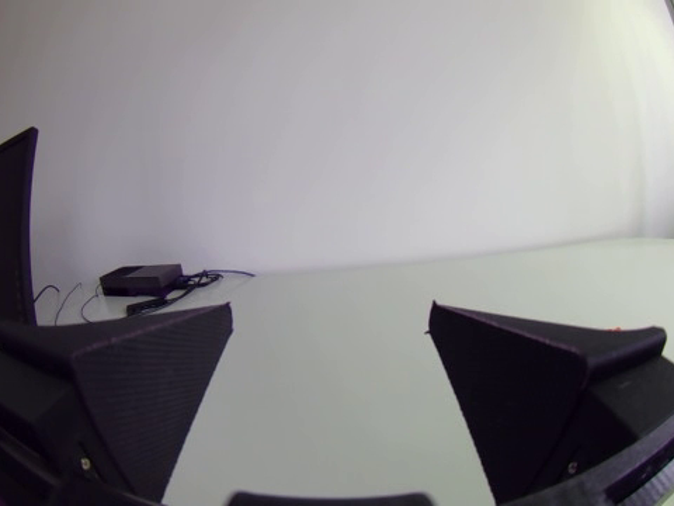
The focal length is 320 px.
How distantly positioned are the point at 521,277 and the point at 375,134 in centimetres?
46.4

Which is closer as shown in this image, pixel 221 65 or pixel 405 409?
pixel 405 409

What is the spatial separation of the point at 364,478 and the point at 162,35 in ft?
3.42

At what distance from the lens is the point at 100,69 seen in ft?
2.19

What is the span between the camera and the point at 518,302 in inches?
19.46

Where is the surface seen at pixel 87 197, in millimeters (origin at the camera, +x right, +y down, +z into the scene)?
(-808, -163, 792)

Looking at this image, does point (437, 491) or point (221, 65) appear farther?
point (221, 65)

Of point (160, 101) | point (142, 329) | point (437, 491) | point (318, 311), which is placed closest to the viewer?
point (142, 329)

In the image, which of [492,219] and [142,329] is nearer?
[142,329]

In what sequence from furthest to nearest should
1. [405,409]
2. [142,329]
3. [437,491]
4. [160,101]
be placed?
[160,101] > [405,409] > [437,491] > [142,329]

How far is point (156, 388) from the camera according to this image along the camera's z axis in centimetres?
6.3

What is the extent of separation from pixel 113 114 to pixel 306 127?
1.989 ft

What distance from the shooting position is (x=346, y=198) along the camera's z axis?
0.76 metres

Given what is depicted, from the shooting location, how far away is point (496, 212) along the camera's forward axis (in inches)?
29.44

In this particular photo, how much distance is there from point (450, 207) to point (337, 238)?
0.29m

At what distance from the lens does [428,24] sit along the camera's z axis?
0.62 m

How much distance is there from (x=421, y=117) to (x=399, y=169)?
0.457 ft

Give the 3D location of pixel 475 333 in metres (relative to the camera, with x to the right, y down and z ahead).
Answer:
(0.039, 0.023, 0.082)

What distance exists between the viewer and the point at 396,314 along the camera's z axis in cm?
53.4

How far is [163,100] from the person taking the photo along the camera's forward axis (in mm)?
703

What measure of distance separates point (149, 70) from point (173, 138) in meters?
0.23

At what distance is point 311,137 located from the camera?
28.49 inches

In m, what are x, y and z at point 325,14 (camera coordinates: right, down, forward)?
(-0.026, -0.584, 0.628)
